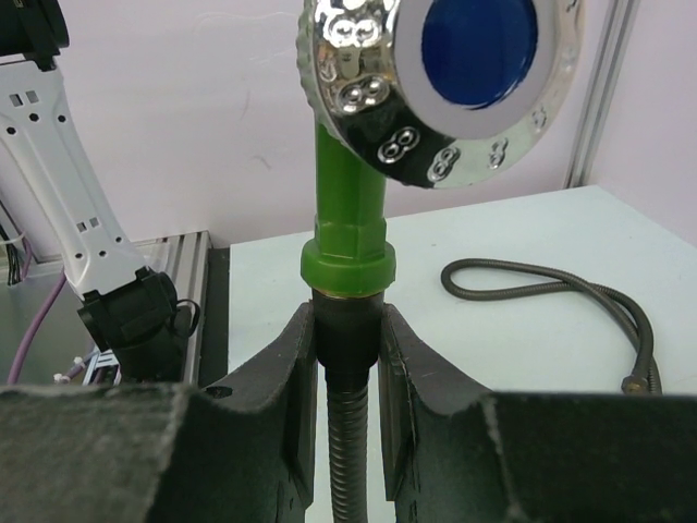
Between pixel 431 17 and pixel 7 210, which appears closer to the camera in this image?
pixel 431 17

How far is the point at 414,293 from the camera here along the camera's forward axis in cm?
59.7

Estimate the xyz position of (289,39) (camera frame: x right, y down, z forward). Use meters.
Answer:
(-0.094, -0.329, 0.619)

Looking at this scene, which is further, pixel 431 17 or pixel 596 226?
pixel 596 226

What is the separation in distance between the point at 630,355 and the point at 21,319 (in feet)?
2.62

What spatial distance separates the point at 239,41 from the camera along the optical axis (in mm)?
608

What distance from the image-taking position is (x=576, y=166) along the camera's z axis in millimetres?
834

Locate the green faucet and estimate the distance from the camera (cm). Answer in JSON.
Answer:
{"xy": [349, 218], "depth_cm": 11.7}

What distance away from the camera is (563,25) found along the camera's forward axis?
0.282 feet

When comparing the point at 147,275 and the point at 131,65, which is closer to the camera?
the point at 147,275

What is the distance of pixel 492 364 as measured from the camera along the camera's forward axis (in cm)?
48.8

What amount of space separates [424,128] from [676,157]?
2.462 feet

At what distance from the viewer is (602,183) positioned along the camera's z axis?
31.69 inches

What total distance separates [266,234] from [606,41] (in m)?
0.67

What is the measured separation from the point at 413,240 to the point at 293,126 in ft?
0.88

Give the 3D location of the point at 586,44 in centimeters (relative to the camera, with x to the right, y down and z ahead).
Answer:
(39.4, -37.2, 71.1)

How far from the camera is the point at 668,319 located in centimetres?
52.5

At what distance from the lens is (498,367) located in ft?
1.58
